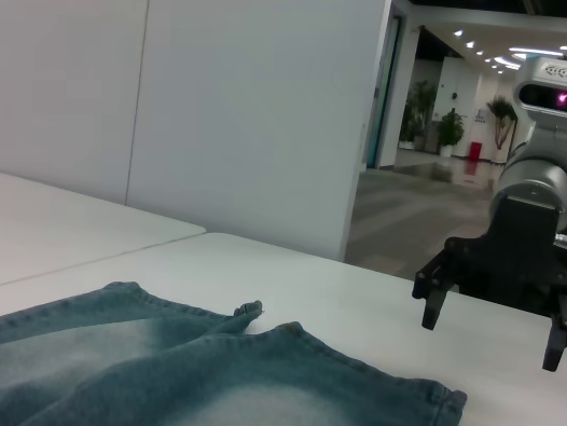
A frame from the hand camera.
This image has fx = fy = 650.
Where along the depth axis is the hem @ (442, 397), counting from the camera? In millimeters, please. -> 538 mm
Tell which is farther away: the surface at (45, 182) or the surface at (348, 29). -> The surface at (45, 182)
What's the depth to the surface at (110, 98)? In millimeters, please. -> 1120 mm
